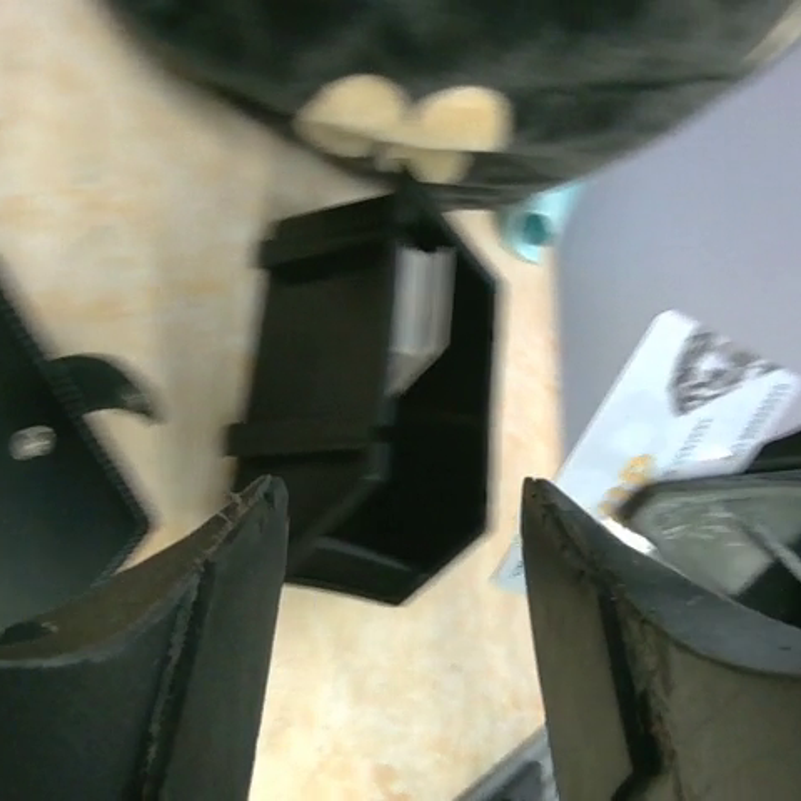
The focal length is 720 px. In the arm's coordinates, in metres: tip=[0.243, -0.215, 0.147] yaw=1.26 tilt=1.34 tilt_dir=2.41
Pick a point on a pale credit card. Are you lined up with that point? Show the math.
Pale credit card: pixel (668, 426)
Going straight down, the gripper lands at: (36, 512)
Offset right in the picture ≈ 0.062 m
Offset up in the picture ≈ 0.021 m
Picture right, in the arm's axes = (cos(yaw), sin(yaw)) = (cos(1.26), sin(1.26)) = (0.306, 0.952)
Picture up, in the arm's axes = (-sin(yaw), cos(yaw)) = (-0.952, 0.306)
Move = offset right * picture right + offset up * picture up = 0.062 * (0.306, 0.952) + 0.021 * (-0.952, 0.306) = (-0.001, 0.065) m
Target = tip + move = (0.243, -0.215) + (-0.001, 0.065) = (0.242, -0.150) m
Distance to move = sqrt((-0.001)^2 + 0.065^2) = 0.065 m
Lined up (within 0.02 m)? 0.065 >= 0.02, so no
